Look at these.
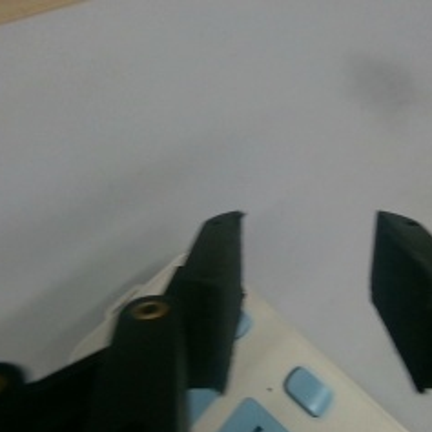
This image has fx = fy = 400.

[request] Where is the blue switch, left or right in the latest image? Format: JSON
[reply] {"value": "right"}
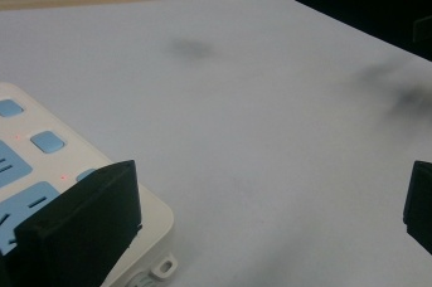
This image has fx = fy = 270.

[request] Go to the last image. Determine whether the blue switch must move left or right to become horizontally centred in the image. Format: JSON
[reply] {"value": "right"}
